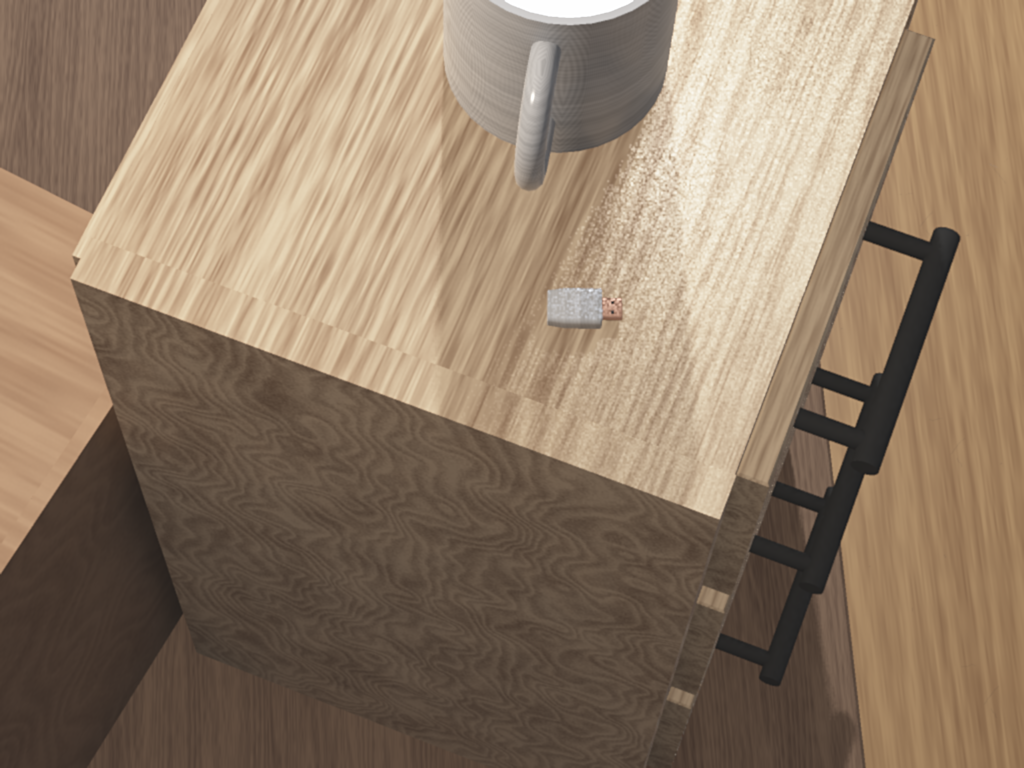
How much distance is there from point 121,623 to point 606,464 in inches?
15.95

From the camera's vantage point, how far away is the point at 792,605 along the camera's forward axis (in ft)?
3.646

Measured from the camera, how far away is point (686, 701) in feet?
3.396

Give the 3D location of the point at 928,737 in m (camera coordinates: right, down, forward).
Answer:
(0.333, 0.282, 1.830)

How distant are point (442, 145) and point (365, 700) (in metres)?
0.407

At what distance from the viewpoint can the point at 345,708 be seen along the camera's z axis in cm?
116.5

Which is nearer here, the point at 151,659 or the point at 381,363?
the point at 381,363

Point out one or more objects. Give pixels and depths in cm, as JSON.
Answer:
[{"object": "mug", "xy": [557, 63], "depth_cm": 74.4}]

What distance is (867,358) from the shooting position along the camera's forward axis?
1.965 metres

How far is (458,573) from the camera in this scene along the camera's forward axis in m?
0.907

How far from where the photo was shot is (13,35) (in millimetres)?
1327

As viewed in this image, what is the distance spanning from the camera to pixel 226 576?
1.035m

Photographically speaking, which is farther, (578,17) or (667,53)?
(667,53)

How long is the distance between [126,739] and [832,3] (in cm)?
55.0

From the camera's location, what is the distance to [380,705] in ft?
3.717

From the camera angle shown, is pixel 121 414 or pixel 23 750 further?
pixel 23 750

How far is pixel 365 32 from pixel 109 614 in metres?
0.361

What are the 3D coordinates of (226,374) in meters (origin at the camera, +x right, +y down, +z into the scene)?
(-0.101, -0.003, 0.810)
